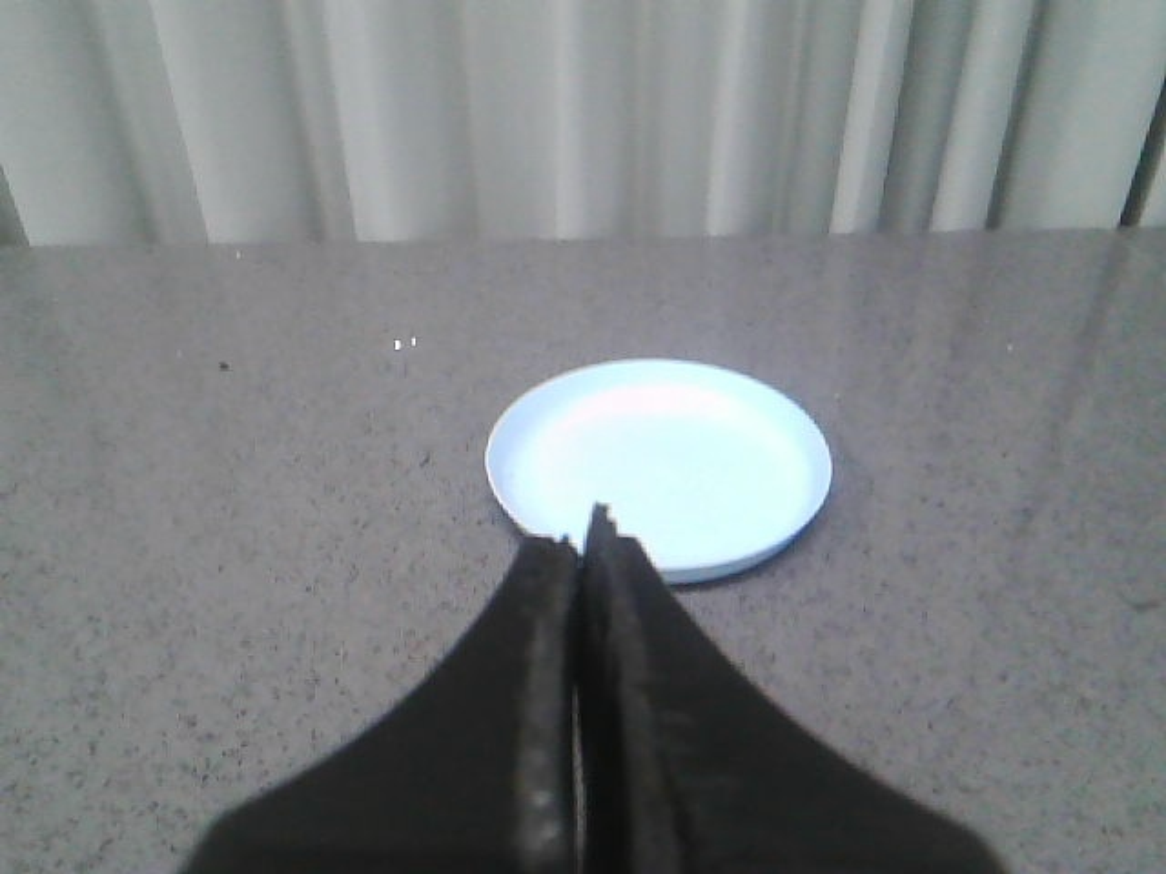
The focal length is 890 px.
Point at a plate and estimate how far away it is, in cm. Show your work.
Position in the image: (705, 465)
Endpoints: (507, 409), (813, 515)
Size in the image = sqrt((813 - 507)^2 + (515 - 409)^2) = 324 px
Actual size ≈ 18.2 cm
Distance = focal length * actual size / size in the image = 890 * 18.2 / 324 = 50.0 cm
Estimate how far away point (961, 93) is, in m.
0.727
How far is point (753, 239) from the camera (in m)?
0.761
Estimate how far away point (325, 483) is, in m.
0.500
